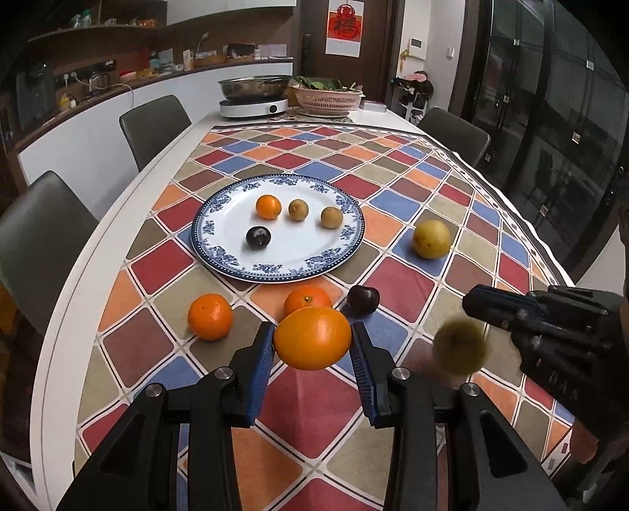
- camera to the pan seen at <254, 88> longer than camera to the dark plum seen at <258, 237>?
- yes
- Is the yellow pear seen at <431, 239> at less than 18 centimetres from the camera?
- no
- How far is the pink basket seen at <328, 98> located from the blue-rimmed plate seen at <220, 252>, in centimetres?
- 66.5 centimetres
